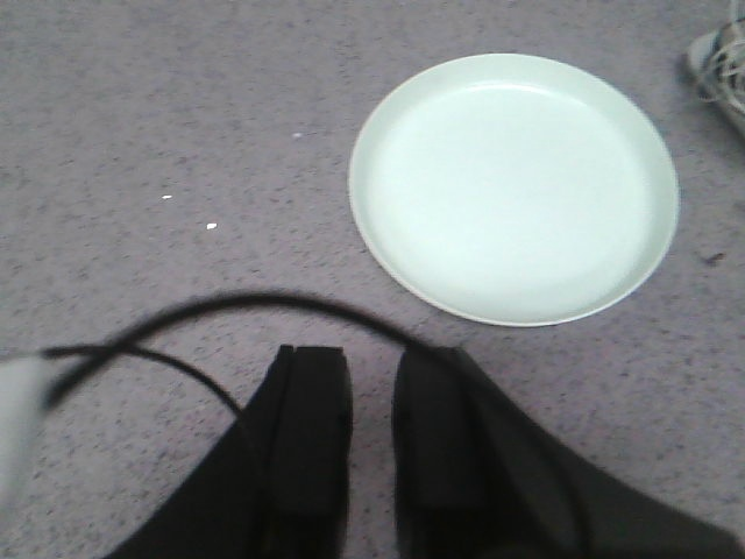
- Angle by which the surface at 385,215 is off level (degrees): 29 deg
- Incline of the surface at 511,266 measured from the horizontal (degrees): 2 deg
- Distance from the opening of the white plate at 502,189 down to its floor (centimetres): 1.6 cm
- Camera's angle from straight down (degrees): 24 deg
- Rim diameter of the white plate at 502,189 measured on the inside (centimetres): 17.5 cm
